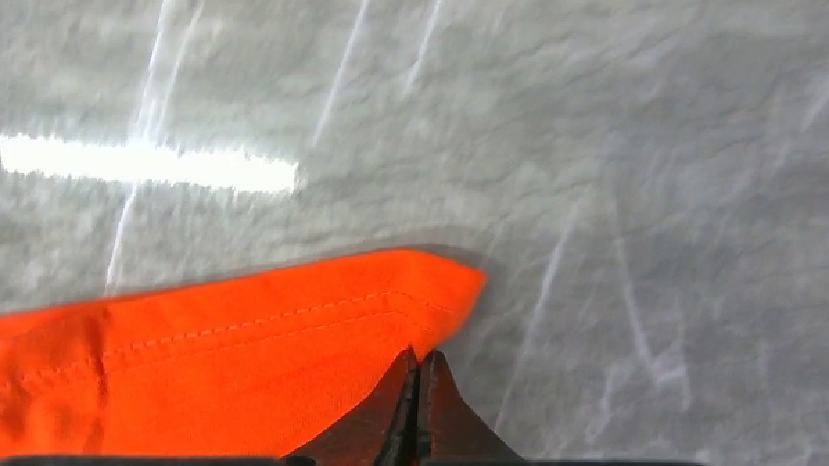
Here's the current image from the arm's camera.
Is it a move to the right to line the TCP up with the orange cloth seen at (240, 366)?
No
